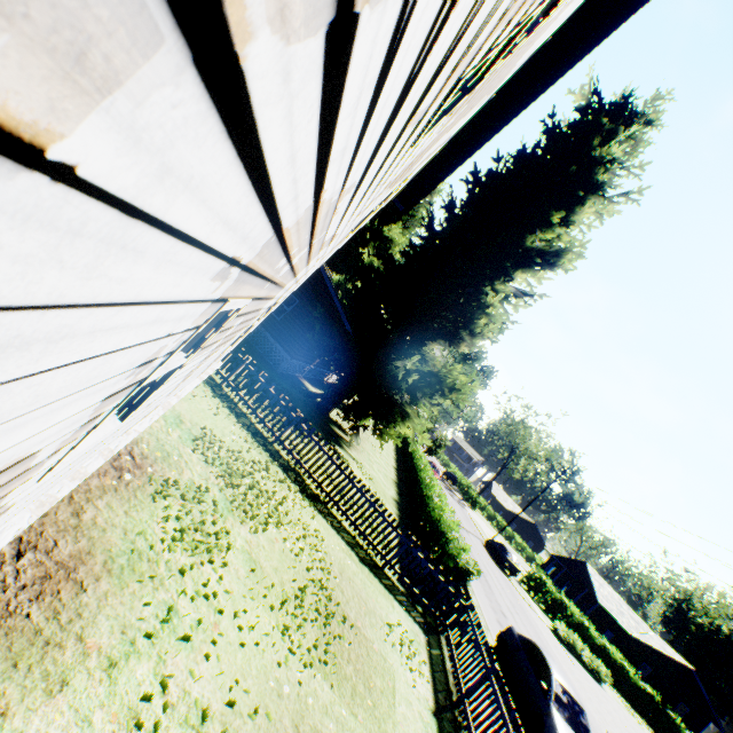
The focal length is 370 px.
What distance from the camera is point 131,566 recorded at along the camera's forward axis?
4539 millimetres

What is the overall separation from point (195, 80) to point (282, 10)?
16 cm

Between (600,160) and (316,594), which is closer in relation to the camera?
(316,594)

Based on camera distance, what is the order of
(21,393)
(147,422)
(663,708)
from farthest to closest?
(663,708) > (147,422) > (21,393)

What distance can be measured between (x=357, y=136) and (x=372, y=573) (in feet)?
35.9

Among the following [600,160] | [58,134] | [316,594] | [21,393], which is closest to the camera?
[58,134]

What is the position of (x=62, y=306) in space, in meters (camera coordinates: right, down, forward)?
(-0.57, -0.11, 0.69)

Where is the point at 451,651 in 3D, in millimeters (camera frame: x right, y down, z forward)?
(2275, 7590, 9773)

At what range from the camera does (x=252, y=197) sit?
103cm

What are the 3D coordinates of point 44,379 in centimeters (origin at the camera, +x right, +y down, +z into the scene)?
(-82, 3, 93)

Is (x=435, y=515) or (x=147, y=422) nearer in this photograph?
(x=147, y=422)

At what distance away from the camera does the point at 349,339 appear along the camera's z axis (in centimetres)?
2133

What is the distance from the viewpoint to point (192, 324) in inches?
77.3

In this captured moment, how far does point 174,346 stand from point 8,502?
1.25m

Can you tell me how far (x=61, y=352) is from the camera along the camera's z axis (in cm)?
87

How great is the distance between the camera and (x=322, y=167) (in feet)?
4.46

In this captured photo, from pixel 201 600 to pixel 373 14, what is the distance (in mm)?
6184

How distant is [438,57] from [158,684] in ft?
18.4

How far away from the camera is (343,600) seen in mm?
7840

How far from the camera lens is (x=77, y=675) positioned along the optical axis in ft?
10.9

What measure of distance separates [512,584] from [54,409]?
3724 centimetres

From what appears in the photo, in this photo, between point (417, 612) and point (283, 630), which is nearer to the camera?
point (283, 630)

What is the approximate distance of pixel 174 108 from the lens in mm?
488
